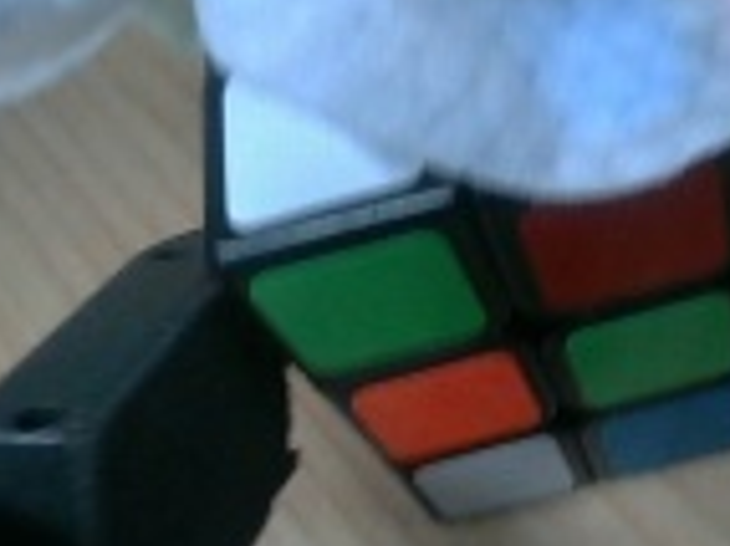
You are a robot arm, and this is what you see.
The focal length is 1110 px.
Estimate the distance from the camera to the cube near (615,303). Use inches. Use a full sentence.
The cube near (615,303) is at a depth of 3.1 inches.
The surface at (630,28) or the surface at (33,38): which one is nearer the camera? Use a full sentence.
Of the surface at (630,28) and the surface at (33,38), the camera is closer to the surface at (630,28).
From this vantage point, how far off is the surface at (28,344) (inches)? Use a full sentence.
From the lens, the surface at (28,344) is about 6.0 inches away.
Please estimate how far the surface at (252,517) lies from the cube near (615,303). Use inches. Use a full sentence.
Going straight from the surface at (252,517) to the cube near (615,303) covers 1.3 inches.
Estimate the distance from the camera to the surface at (461,477). Use inches. Use a full sentence.
The camera depth at the surface at (461,477) is 4.4 inches.
I want to know how far the surface at (370,431) is from the surface at (461,477). Use inches. Use a full sentence.
The estimated distance from the surface at (461,477) to the surface at (370,431) is 1.0 inches.
Guess how far the surface at (252,517) is from the lens. Use inches. Use a full sentence.
The estimated depth of the surface at (252,517) from the camera is 3.5 inches.
